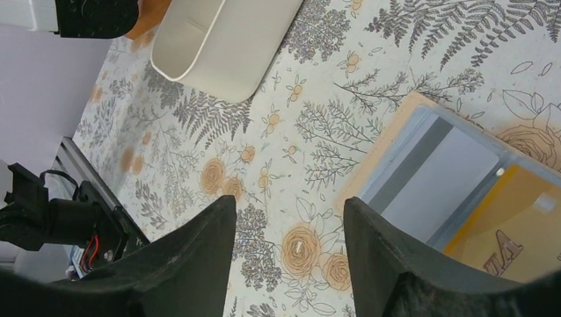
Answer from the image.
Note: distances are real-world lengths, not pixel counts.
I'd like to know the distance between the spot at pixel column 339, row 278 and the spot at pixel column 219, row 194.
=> approximately 16.7 cm
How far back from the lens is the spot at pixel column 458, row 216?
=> approximately 22.2 cm
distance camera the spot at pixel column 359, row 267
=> approximately 11.3 cm
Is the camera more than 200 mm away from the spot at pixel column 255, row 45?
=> yes
